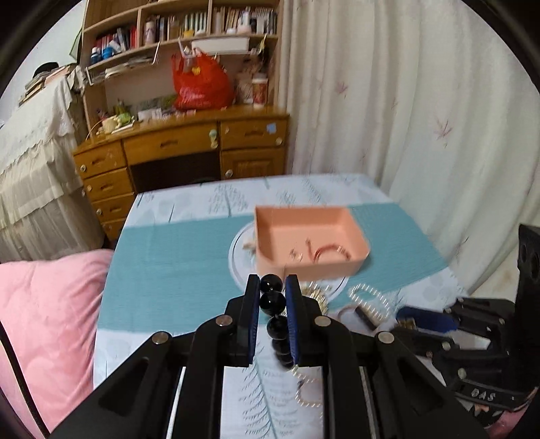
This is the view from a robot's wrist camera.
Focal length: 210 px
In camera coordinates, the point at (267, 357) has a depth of 21.8 cm.
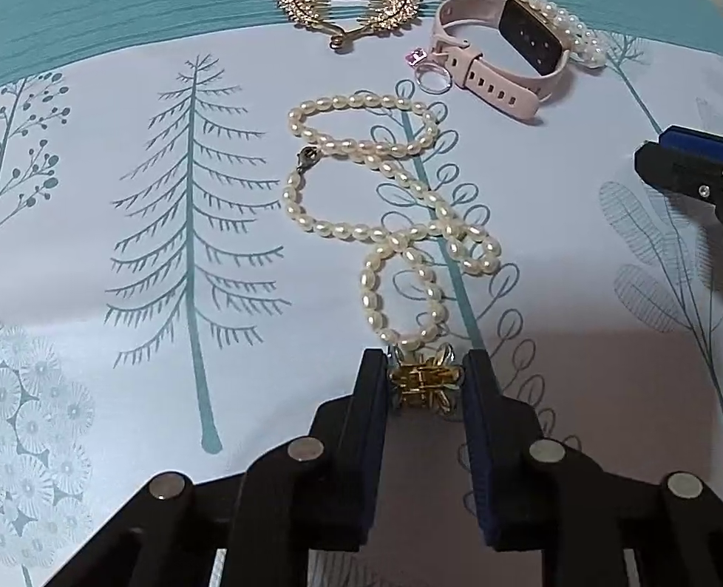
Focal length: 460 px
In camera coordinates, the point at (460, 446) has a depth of 12.5 cm.
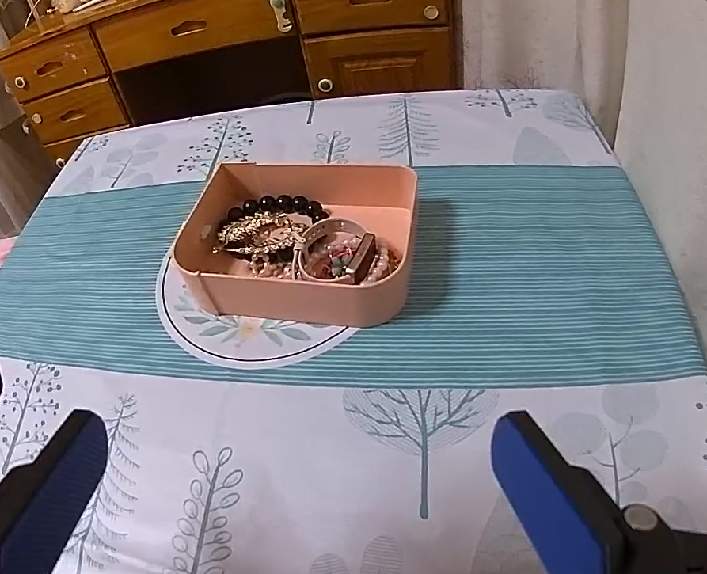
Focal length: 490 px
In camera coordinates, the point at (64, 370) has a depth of 34.5 cm.
